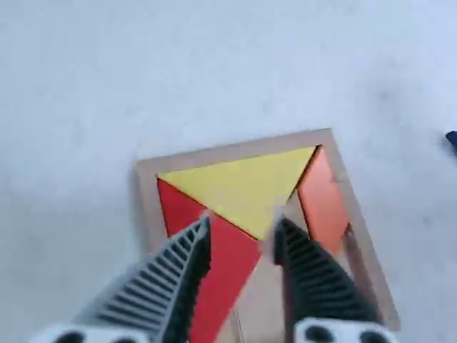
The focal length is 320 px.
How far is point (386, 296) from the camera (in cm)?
17.5
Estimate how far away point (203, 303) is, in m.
0.158
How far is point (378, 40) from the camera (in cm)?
23.5
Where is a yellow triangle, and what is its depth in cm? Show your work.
Pixel: (243, 182)
Edges: (236, 159), (249, 233)
Size in the image = √((249 − 236)² + (233 − 159)²) = 75 px
True size ≈ 4.1 cm
Depth = focal length × true size / size in the image = 320 × 4.1 / 75 = 17.5 cm
